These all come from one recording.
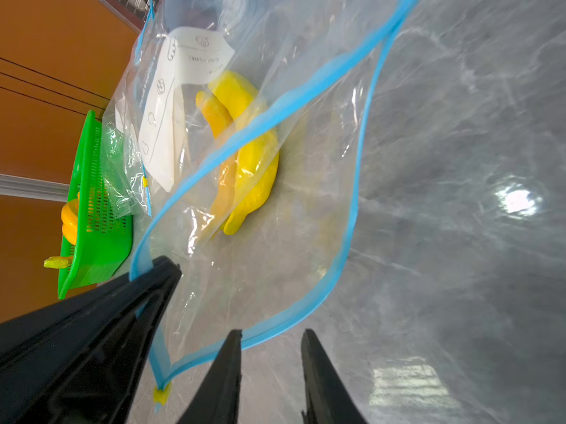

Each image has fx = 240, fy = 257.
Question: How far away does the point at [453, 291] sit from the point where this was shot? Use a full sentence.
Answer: By my estimate, the point at [453, 291] is 12.2 cm from the camera.

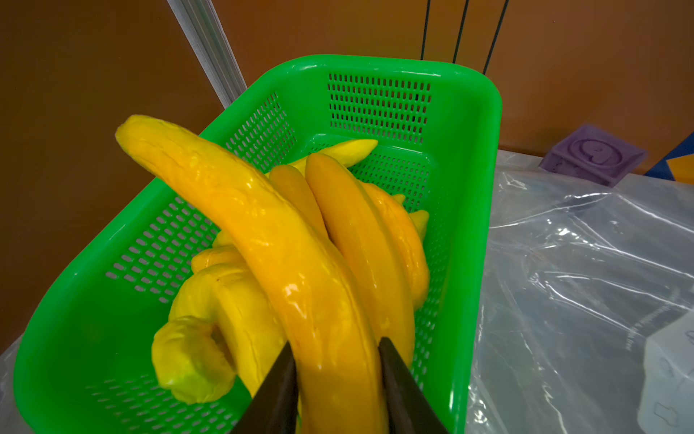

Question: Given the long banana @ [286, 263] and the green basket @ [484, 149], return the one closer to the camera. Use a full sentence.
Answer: Measured from the camera, the closer of the long banana @ [286, 263] and the green basket @ [484, 149] is the long banana.

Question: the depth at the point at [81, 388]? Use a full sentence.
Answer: The z-distance from the camera to the point at [81, 388] is 14.3 cm.

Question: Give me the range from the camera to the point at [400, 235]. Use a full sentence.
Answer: In camera coordinates, the point at [400, 235] has a depth of 16.8 cm.

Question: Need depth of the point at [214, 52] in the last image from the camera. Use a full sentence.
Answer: From the lens, the point at [214, 52] in the last image is about 41.3 cm away.

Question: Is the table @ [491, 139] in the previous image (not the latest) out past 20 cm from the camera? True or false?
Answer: False.

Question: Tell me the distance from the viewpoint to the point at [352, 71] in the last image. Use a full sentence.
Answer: The point at [352, 71] in the last image is at a depth of 29.3 cm.

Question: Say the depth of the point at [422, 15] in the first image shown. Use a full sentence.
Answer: The distance between the lens and the point at [422, 15] in the first image shown is 14.6 cm.

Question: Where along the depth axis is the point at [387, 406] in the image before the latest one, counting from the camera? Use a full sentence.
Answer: Looking through the camera, the point at [387, 406] in the image before the latest one is about 13.7 cm away.

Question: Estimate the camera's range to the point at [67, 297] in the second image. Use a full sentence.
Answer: From where the picture was taken, the point at [67, 297] in the second image is about 17.3 cm away.

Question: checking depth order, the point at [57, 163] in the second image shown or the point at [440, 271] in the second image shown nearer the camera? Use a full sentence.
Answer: Measured from the camera, the closer of the point at [57, 163] in the second image shown and the point at [440, 271] in the second image shown is the point at [440, 271] in the second image shown.

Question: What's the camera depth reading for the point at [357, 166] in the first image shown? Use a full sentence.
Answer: The distance from the camera to the point at [357, 166] in the first image shown comes out to 16.0 cm.

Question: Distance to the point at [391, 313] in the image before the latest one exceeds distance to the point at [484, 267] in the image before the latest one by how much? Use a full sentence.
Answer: Compared with the point at [484, 267] in the image before the latest one, the point at [391, 313] in the image before the latest one is farther from the lens by 2.4 cm.

